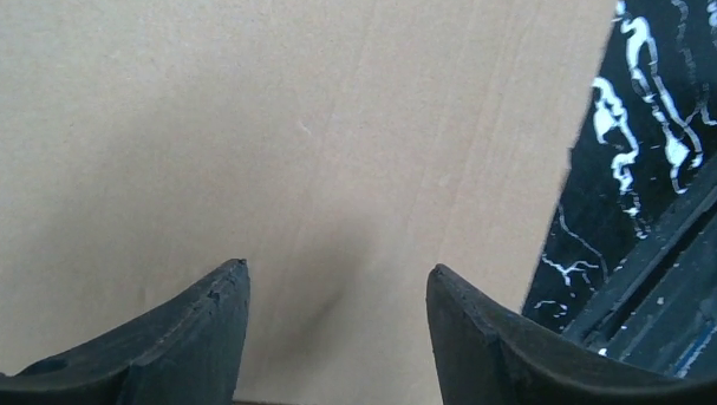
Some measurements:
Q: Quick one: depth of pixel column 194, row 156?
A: 15.1 centimeters
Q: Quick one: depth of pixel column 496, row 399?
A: 8.1 centimeters
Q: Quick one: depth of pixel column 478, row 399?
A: 9.2 centimeters
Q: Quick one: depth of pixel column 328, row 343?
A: 17.6 centimeters
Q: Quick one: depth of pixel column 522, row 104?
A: 18.9 centimeters
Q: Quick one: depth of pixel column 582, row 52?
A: 19.5 centimeters
